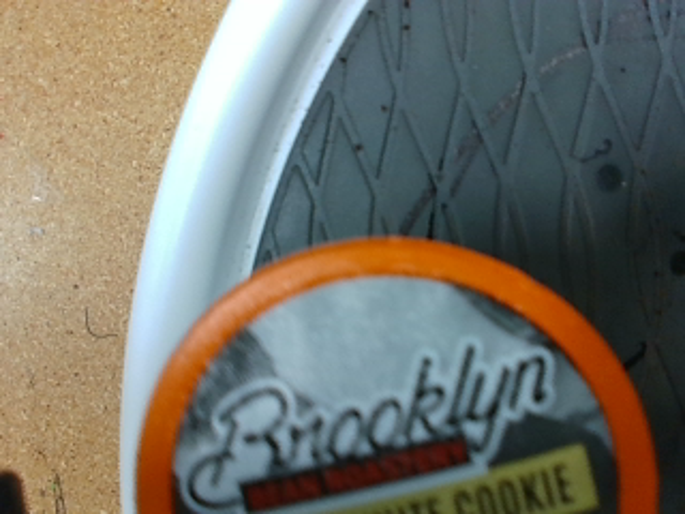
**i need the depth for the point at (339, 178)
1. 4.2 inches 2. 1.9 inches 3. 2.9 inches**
1. 4.2 inches

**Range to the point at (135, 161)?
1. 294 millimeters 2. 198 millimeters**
1. 294 millimeters

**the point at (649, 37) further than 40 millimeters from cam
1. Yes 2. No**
1. Yes

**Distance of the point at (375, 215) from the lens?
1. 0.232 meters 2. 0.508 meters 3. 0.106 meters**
3. 0.106 meters

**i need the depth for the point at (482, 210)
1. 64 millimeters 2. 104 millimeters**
2. 104 millimeters

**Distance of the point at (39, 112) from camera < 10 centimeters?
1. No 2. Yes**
1. No

